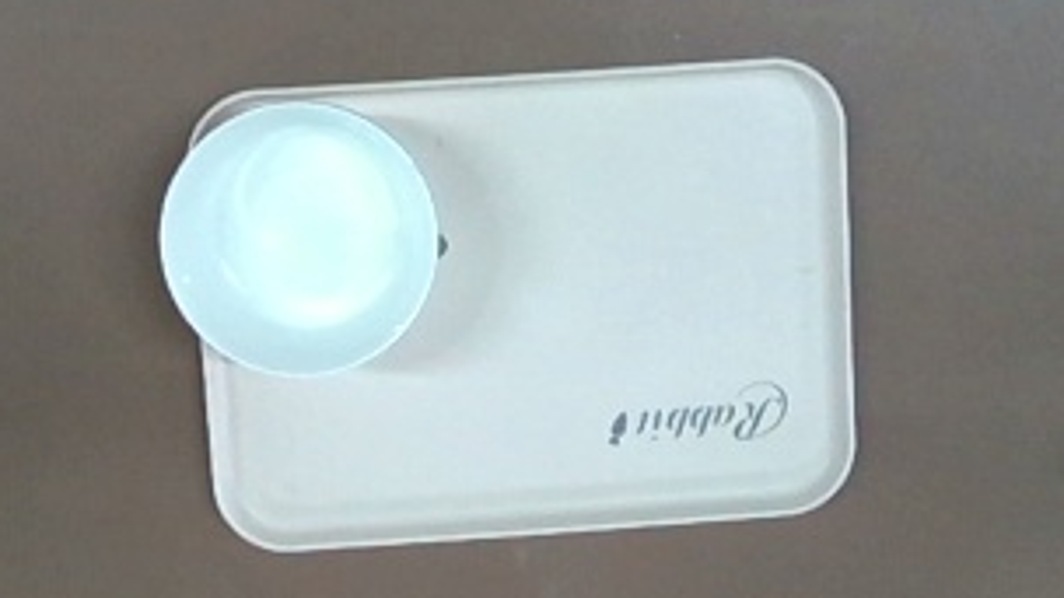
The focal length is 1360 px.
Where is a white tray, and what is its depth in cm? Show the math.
Location: (628, 344)
Edge pixels: (513, 79), (541, 533)
Size in the image = sqrt((541 - 513)^2 + (533 - 79)^2) = 455 px
Physical size: about 21.9 cm
Depth = focal length * physical size / size in the image = 1360 * 21.9 / 455 = 65.5 cm
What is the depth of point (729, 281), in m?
0.643
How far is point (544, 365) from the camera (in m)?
0.645
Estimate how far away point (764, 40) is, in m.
0.635
